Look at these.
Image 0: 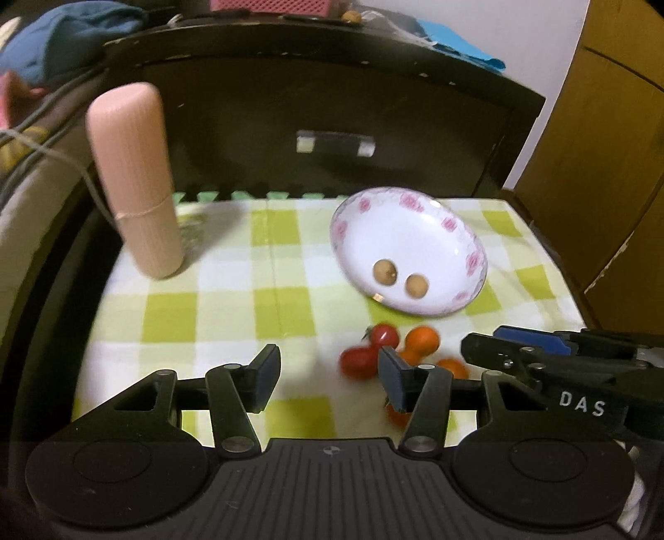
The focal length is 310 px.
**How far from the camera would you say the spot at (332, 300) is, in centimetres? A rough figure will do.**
I'd estimate 31 cm.

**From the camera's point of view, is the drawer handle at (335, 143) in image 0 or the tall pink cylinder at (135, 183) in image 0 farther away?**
Looks like the drawer handle.

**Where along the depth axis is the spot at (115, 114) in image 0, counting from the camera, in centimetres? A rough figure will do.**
It's roughly 15 cm from the lens.

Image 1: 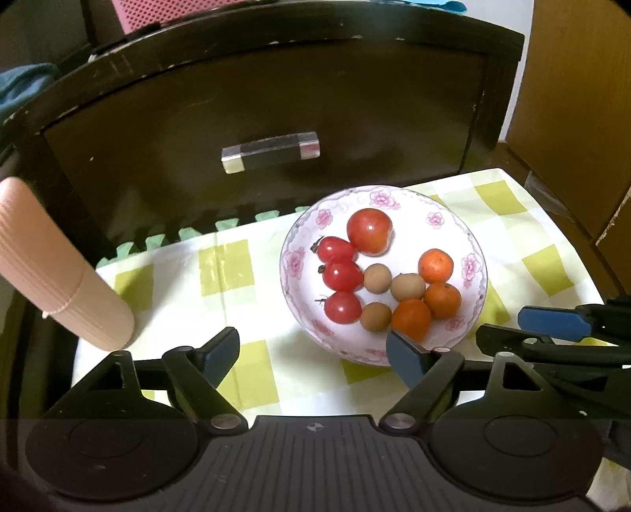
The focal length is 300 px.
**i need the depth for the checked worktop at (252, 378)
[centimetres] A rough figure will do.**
It's about 23 cm away.

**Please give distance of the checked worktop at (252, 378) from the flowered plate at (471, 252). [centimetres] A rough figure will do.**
My estimate is 22 cm.

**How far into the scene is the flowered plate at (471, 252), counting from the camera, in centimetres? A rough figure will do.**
25 cm, roughly.

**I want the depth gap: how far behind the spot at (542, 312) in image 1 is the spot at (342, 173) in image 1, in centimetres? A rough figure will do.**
By about 16 cm.

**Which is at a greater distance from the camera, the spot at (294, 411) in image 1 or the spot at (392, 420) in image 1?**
The spot at (294, 411) in image 1 lies farther out.

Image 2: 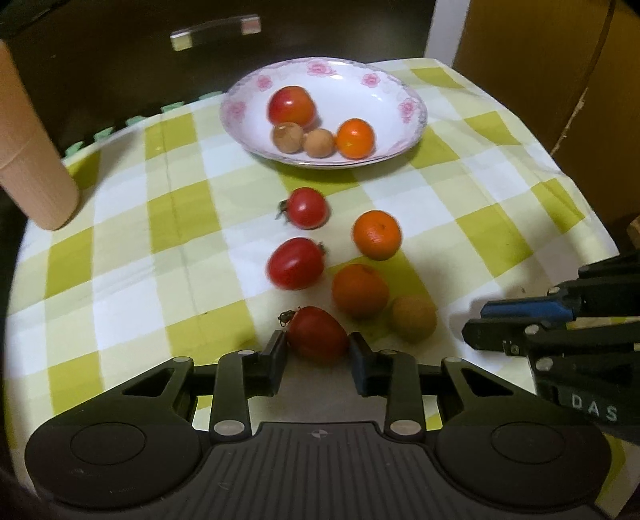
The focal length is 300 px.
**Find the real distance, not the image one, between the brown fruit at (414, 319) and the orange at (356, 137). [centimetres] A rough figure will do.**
14 cm or so.

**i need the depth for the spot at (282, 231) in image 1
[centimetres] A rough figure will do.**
Its depth is about 31 cm.

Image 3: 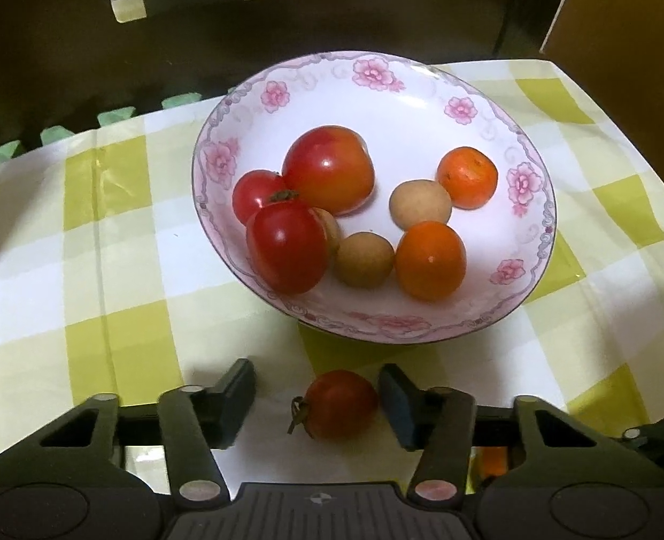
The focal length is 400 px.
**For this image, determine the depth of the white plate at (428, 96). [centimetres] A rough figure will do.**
Around 23 cm.

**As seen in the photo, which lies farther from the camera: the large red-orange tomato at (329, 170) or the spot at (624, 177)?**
The spot at (624, 177) is further away.

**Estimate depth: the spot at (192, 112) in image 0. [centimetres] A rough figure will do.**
Close to 29 cm.

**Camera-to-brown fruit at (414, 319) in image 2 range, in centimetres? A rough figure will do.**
16 cm.

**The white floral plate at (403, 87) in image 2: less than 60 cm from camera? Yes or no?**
yes

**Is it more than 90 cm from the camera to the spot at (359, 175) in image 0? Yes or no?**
no

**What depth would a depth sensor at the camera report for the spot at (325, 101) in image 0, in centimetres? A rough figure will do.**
It's about 30 cm away.

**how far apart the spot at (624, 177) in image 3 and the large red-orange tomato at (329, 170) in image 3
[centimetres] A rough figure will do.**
Around 24 cm, point to point.

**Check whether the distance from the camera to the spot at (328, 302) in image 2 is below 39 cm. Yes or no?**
yes

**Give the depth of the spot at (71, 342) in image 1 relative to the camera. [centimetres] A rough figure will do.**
I'd estimate 24 cm.

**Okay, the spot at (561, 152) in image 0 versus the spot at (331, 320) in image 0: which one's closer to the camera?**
Pretty sure it's the spot at (331, 320) in image 0.

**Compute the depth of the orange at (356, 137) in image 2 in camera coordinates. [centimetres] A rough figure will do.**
21 cm, roughly.

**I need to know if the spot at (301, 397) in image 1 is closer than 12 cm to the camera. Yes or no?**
no

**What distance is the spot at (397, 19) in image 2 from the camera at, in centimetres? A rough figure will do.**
Somewhere near 27 cm.

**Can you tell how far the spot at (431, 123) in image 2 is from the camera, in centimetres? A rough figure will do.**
27 cm from the camera.

